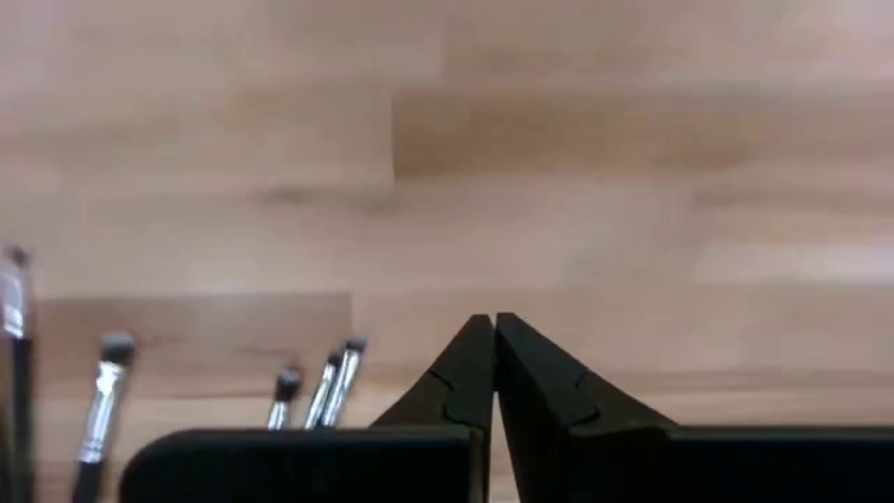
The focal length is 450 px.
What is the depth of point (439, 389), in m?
0.068
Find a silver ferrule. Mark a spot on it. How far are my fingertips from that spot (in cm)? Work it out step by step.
Where the fingertips would meet: pixel (500, 328), depth ≈ 10.9 cm
Silver ferrule: pixel (109, 372), depth ≈ 18.8 cm
Ahead = object depth - fingertip depth = 18.8 - 10.9 = 7.9 cm
Right of the fingertips ≈ -15.7 cm
Down from the fingertips ≈ 3.3 cm
Distance = √(ahead² + right² + down²) = √(7.9² + (-15.7)² + 3.3²) = 17.9 cm
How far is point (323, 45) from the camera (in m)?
0.185
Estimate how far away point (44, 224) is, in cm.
19.1
